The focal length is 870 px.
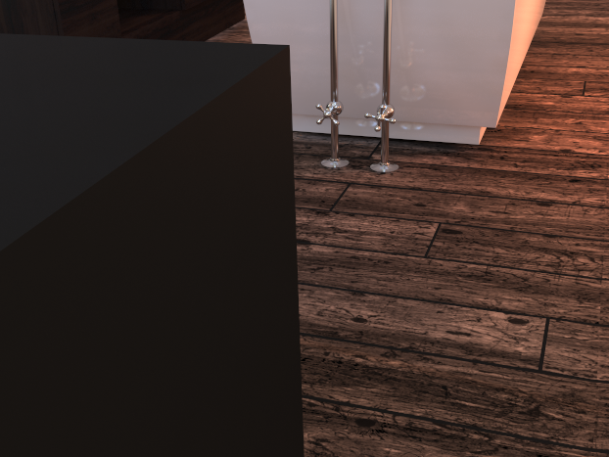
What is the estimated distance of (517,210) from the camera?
7.78ft

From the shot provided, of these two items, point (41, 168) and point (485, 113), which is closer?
point (41, 168)

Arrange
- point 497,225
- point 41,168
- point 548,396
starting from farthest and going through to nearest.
point 497,225, point 548,396, point 41,168

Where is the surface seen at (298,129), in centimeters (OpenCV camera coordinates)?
(-2, -34, 295)

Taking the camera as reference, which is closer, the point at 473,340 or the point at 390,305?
the point at 473,340

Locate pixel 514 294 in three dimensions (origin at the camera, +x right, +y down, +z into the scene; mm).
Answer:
(468, 147, 1967)

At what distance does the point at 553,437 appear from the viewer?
4.99 ft

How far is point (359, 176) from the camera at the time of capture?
2.63 metres

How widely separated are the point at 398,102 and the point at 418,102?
7 cm

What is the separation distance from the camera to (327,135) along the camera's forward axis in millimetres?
2980

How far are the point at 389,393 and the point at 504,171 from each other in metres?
1.19

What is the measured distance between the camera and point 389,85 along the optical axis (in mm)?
2551

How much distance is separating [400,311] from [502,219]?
1.84ft

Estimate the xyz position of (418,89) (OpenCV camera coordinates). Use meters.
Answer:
(0.35, -0.43, 2.69)

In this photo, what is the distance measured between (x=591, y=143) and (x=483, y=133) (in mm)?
342

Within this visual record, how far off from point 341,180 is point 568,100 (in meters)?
1.14

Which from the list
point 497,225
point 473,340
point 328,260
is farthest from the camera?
point 497,225

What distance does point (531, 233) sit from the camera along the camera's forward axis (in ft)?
7.37

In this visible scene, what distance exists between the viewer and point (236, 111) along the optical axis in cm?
74

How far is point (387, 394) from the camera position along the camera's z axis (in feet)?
5.37

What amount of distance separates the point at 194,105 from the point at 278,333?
34 centimetres

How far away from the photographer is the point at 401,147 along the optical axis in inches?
112

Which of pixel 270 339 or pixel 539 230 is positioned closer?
pixel 270 339
